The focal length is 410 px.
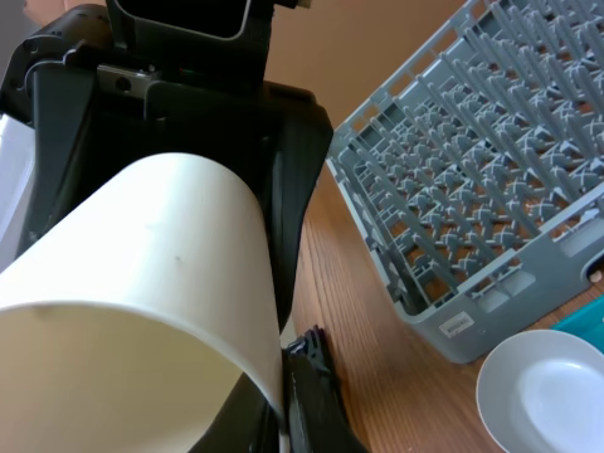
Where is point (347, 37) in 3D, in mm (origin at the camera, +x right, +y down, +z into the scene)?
(92, -383, 827)

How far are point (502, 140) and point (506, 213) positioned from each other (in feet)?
0.403

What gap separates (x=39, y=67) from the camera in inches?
5.01

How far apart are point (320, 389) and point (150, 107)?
0.397 feet

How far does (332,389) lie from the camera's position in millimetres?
572

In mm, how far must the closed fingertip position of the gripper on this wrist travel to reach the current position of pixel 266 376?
22

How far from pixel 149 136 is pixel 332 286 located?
23.76 inches

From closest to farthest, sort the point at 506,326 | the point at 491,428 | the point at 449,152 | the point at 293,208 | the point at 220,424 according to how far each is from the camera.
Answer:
1. the point at 220,424
2. the point at 293,208
3. the point at 491,428
4. the point at 506,326
5. the point at 449,152

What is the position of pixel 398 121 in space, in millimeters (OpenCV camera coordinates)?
(189, -208, 815)

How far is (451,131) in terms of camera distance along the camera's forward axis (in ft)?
2.291

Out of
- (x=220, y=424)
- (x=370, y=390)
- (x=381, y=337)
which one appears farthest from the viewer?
(x=381, y=337)

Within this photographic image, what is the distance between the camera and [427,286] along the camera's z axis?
573mm

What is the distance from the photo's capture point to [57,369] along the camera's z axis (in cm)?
9.8

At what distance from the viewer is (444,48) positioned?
791 millimetres

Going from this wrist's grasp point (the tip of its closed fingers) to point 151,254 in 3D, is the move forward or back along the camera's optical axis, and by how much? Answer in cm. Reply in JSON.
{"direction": "back", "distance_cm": 1.8}

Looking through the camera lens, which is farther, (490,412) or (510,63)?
(510,63)

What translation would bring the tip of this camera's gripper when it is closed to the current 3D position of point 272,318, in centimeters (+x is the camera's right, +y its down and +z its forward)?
(-0.2, -1.2, 0.2)

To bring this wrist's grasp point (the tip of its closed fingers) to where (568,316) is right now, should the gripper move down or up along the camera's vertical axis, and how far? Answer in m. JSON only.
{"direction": "down", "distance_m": 0.056}

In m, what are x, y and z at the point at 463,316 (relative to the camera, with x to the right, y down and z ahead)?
(0.171, 0.095, 0.442)

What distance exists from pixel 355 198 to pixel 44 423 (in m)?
0.643

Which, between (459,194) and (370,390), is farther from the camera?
(459,194)

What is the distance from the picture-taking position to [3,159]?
0.822 feet

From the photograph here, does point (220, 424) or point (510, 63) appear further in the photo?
point (510, 63)

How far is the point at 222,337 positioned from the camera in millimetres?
69

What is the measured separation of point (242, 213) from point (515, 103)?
2.069 ft

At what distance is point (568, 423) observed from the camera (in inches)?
15.13
